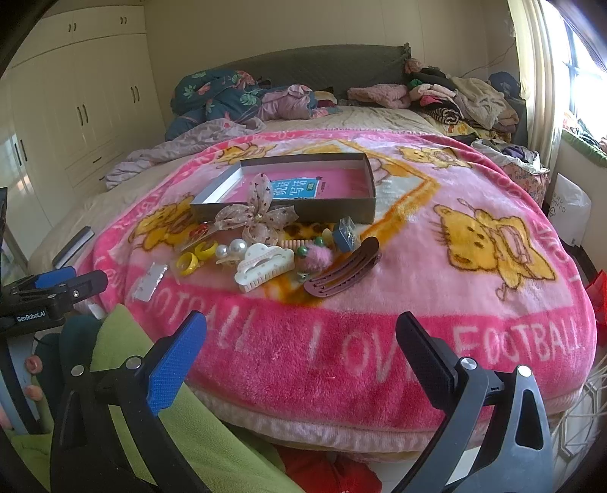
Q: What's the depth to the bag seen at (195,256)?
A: 25.8cm.
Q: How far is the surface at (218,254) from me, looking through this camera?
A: 24.3cm.
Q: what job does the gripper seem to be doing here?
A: It looks like sorting small hair accessories on the bed into the open box.
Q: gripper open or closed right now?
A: Open.
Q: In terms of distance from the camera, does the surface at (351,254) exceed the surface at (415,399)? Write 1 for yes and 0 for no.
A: 1
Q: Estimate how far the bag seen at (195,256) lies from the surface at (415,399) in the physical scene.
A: 26.2cm.
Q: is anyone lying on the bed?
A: No, nobody is.
